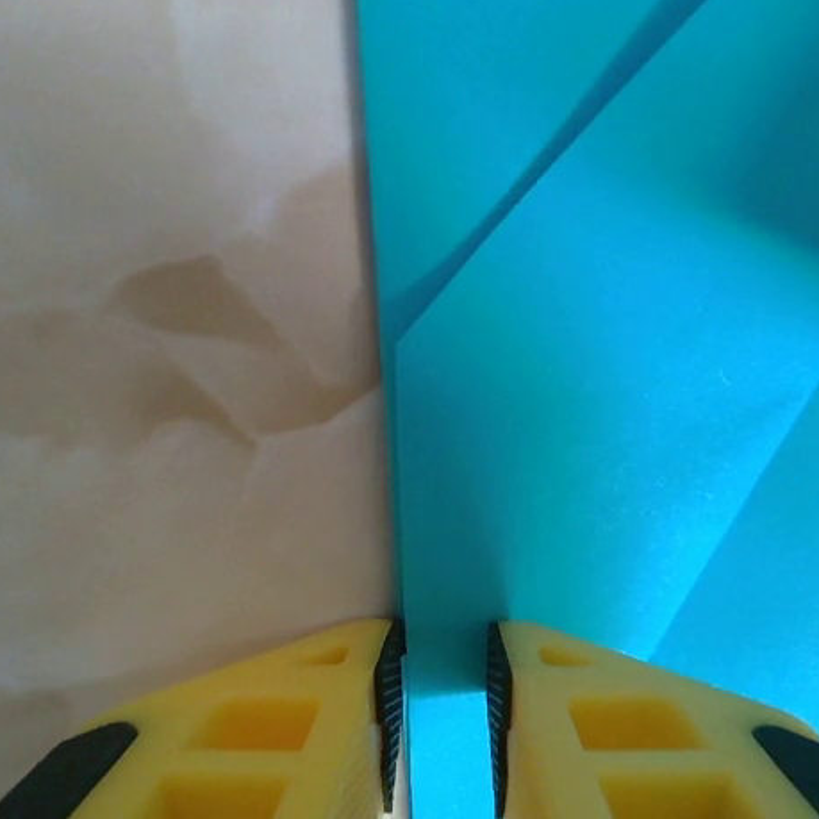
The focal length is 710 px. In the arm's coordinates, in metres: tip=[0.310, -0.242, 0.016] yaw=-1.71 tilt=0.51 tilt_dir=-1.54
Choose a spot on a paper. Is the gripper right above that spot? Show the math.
Paper: pixel (630, 320)
Going straight down, the gripper lands at: (440, 646)
Error right in the picture ≈ 0.025 m
Error up in the picture ≈ 0.043 m
Picture right, in the arm's axes = (cos(yaw), sin(yaw)) = (cos(-1.71), sin(-1.71)) = (-0.139, -0.990)
Picture up, in the arm's axes = (-sin(yaw), cos(yaw)) = (0.990, -0.139)
Move = error right × picture right + error up × picture up = 0.025 × (-0.139, -0.990) + 0.043 × (0.990, -0.139) = (0.039, -0.031) m
New position = tip + move = (0.310, -0.242) + (0.039, -0.031) = (0.349, -0.273) m
Length of the move = √(0.039² + (-0.031)²) = 0.050 m
Lined up (within 0.02 m)? 0.050 ≥ 0.02, so no
